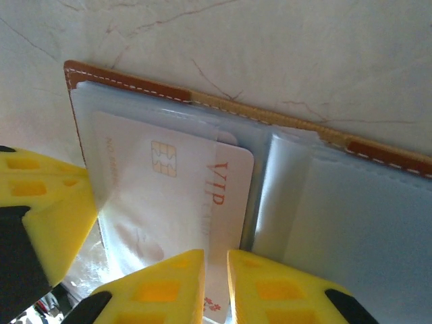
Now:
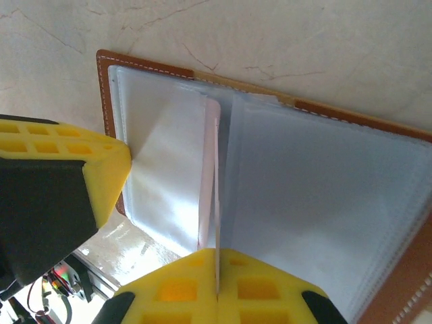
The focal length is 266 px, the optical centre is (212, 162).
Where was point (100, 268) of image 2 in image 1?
[80, 294]
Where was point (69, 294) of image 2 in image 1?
[47, 316]
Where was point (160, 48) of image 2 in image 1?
[159, 63]
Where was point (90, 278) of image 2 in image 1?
[70, 301]
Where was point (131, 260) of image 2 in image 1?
hidden
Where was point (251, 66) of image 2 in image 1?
[293, 101]
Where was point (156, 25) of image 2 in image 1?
[154, 30]
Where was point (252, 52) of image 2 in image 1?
[296, 81]
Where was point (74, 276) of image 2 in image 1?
[52, 299]
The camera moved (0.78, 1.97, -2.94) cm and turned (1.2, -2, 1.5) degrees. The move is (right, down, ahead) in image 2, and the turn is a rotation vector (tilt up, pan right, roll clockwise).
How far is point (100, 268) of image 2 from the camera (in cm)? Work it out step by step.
Match in image 1: (80, 294)
Lens distortion: small
Corrected for the turn = (80, 294) rotated by (-1.2, 2, -1.5) degrees = (94, 302)
Shift in y = 302 - 268 = 34 px
Pixels from centre = 302 - 162 = 140 px
Depth = (focal length · move down - pixels from centre · move ahead) / shift = (266 · 1.97 - 140 · (-2.94)) / 34 = (524.02 - (-411.6)) / 34 = 935.62 / 34 = 27.5 cm
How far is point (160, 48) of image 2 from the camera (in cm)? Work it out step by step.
Match in image 1: (159, 63)
Lens distortion: small
Corrected for the turn = (159, 63) rotated by (-1.2, 2, -1.5) degrees = (166, 71)
Shift in y = 71 - 48 = 23 px
Pixels from centre = 71 - 162 = -91 px
Depth = (focal length · move down - pixels from centre · move ahead) / shift = (266 · 1.97 - (-91) · (-2.94)) / 23 = (524.02 - 267.54) / 23 = 256.48 / 23 = 11.2 cm
